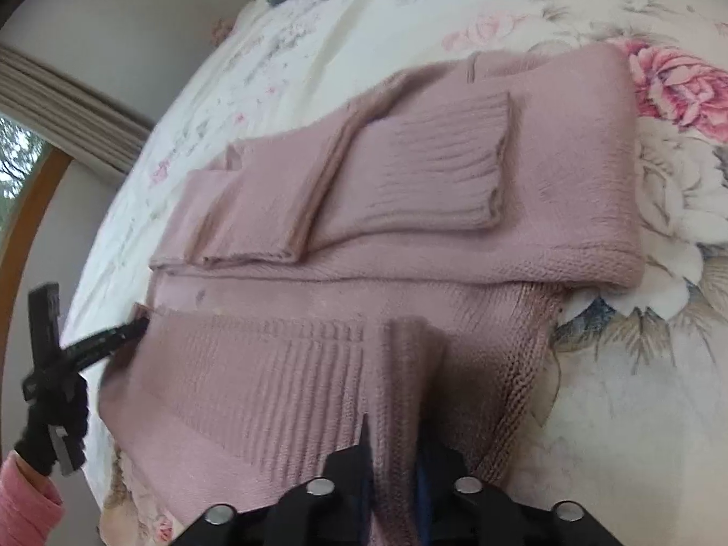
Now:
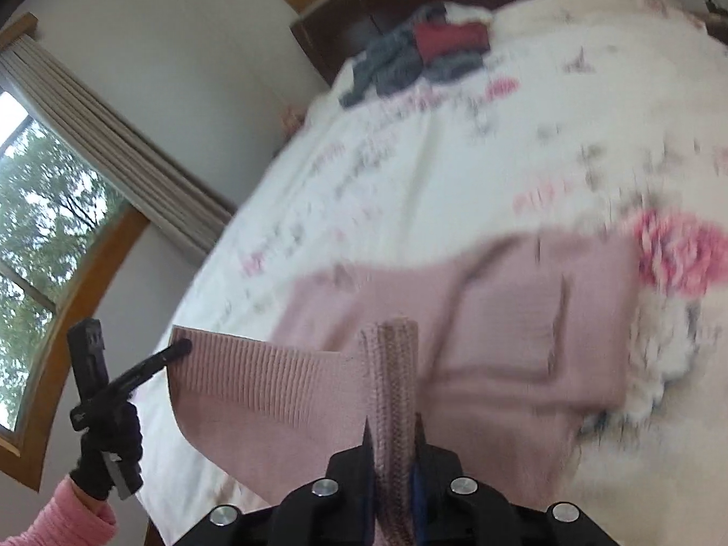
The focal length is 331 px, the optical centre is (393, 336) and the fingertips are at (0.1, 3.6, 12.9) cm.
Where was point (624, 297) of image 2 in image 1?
[615, 109]
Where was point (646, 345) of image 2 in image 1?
[662, 190]
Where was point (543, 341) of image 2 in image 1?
[480, 176]
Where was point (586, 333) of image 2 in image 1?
[556, 159]
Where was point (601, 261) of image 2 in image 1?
[568, 68]
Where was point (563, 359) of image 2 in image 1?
[517, 201]
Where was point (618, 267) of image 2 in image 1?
[599, 74]
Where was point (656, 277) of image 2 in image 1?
[658, 109]
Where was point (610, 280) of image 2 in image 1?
[588, 84]
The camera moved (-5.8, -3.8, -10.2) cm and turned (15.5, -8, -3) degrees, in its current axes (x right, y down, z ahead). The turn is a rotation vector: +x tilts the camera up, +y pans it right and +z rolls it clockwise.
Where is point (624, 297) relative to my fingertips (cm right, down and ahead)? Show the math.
Match in image 1: (615, 109)
Lens distortion: too large to triangulate
Depth ≈ 20.7 cm
Right of the camera ≈ 17.8 cm
Down from the camera ≈ -3.0 cm
From the fingertips = (right, down, depth) - fingertips = (17.8, -3.0, 20.7) - (0.1, 3.6, 12.9) = (17.7, -6.6, 7.8) cm
Between the fingers? no
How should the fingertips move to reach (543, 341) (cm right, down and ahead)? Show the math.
Match in image 1: (480, 176)
Lens distortion: too large to triangulate
Depth ≈ 24.6 cm
Right of the camera ≈ 12.1 cm
Down from the camera ≈ 0.4 cm
From the fingertips = (right, down, depth) - fingertips = (12.1, 0.4, 24.6) - (0.1, 3.6, 12.9) = (12.0, -3.2, 11.7) cm
Between the fingers? no
